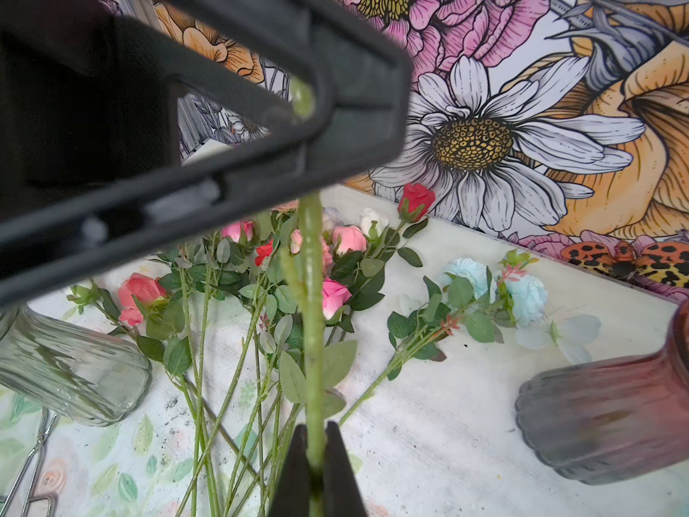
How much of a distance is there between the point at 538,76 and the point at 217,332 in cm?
50.9

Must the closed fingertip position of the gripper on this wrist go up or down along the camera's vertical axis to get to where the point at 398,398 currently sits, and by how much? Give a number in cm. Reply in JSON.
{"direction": "down", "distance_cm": 11.3}

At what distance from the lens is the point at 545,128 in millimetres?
392

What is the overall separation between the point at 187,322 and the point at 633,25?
58.5cm

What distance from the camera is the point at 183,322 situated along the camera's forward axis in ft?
1.37

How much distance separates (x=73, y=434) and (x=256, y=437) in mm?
250

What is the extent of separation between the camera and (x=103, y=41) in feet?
0.26

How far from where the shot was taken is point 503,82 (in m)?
0.38

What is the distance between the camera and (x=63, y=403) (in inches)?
10.94

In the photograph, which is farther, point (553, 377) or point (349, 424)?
point (349, 424)

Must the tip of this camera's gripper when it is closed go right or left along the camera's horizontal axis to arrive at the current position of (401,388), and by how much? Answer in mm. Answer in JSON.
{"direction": "right", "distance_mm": 82}

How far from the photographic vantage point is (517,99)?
15.11 inches

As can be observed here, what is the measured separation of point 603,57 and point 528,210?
7.69 inches

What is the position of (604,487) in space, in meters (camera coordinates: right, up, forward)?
(0.271, -0.225, 0.326)

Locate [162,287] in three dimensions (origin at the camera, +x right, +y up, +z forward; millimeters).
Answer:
(-298, -45, 441)

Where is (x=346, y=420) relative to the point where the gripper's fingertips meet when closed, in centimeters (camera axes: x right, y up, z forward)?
(1.0, -13.4, 26.1)

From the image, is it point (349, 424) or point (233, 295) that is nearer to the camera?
point (349, 424)

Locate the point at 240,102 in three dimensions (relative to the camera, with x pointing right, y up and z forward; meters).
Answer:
(-0.033, 0.045, 0.089)

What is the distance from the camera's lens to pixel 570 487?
0.33 metres

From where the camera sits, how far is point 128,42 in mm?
82

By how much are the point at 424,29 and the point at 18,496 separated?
0.73 m

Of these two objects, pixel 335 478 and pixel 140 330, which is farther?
pixel 140 330

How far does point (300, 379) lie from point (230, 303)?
184 mm

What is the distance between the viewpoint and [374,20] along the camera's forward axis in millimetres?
390

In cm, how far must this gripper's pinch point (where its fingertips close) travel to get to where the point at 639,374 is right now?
26.8
